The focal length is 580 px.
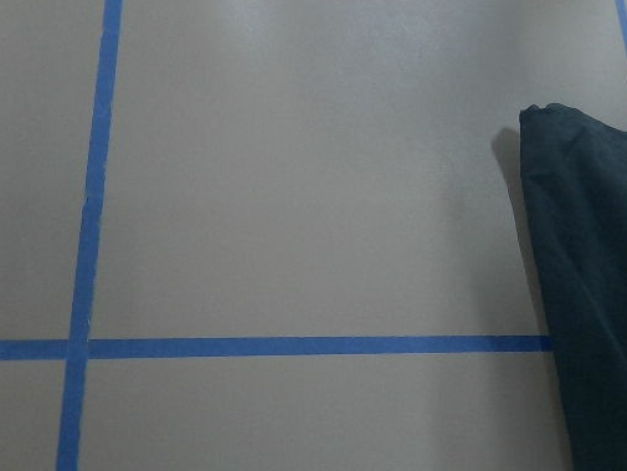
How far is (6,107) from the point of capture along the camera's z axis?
327mm

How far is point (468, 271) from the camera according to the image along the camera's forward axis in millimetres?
367

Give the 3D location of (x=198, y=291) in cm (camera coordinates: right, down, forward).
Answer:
(-6.3, 3.1, 32.4)

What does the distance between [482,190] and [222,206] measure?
17.4cm

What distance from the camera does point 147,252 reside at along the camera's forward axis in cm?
32.3

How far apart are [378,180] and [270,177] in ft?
0.23

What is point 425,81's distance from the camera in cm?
39.9

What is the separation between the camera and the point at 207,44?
0.37 meters

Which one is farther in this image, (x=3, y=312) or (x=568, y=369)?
(x=568, y=369)

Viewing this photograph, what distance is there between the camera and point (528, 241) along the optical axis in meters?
0.39

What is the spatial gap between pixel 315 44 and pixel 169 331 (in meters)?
0.21

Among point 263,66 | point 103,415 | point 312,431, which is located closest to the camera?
point 103,415

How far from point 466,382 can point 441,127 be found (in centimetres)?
16.9

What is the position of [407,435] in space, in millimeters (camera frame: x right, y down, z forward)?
(54, 113, 329)

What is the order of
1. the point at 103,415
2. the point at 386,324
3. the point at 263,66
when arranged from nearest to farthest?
the point at 103,415
the point at 386,324
the point at 263,66

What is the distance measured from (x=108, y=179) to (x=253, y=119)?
93mm

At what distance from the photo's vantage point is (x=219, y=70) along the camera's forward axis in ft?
1.19

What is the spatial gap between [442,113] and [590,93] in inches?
5.26

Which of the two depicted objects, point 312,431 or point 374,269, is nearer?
point 312,431

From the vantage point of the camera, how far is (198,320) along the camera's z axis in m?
0.32

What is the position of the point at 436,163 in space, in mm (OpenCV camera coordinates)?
(83, -48, 383)

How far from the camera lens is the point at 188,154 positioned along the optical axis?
344 millimetres

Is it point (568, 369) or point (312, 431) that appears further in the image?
point (568, 369)
